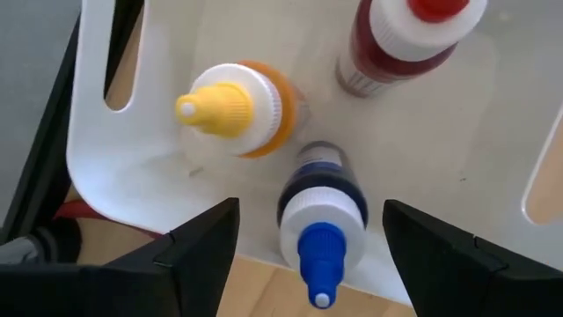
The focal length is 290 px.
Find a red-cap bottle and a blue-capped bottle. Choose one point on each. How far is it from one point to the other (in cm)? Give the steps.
Red-cap bottle: at (407, 31), depth ≈ 7.4 cm
Blue-capped bottle: at (321, 203), depth ≈ 8.5 cm
Offset across the image ≈ 5.2 cm
Depth offset = 8.5 - 7.4 = 1.1 cm
Straight-line distance = √(offset across the image² + depth offset²) = √(5.2² + 1.1²) = 5.3 cm
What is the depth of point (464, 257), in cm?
6.4
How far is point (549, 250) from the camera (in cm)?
17.7
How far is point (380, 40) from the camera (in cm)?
8.5
